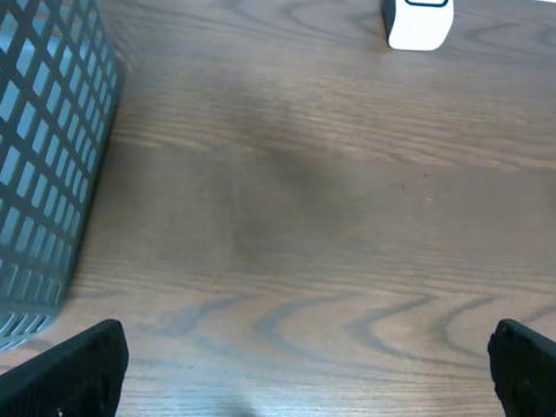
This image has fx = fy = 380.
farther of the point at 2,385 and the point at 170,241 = point at 170,241
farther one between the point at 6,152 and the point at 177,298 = point at 177,298
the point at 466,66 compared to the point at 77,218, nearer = point at 77,218
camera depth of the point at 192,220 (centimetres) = 46.0
